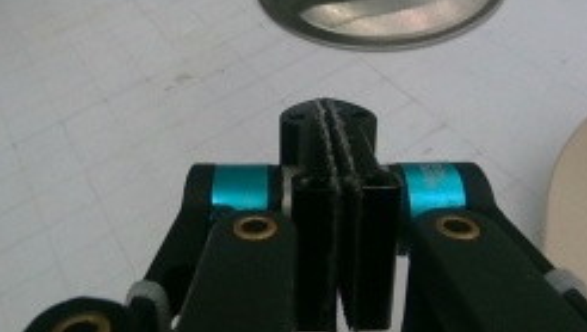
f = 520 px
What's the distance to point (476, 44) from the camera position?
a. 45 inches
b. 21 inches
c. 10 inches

c. 10 inches

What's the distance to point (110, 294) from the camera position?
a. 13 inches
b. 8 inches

b. 8 inches

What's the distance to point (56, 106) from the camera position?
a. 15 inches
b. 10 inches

b. 10 inches

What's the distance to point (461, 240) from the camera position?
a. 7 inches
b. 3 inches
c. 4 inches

b. 3 inches

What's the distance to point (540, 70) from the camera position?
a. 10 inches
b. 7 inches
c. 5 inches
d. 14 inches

a. 10 inches

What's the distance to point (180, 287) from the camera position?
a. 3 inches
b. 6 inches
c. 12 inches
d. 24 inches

a. 3 inches

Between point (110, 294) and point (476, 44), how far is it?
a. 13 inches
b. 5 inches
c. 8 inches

c. 8 inches

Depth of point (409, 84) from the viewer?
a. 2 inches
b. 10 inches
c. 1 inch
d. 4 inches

b. 10 inches

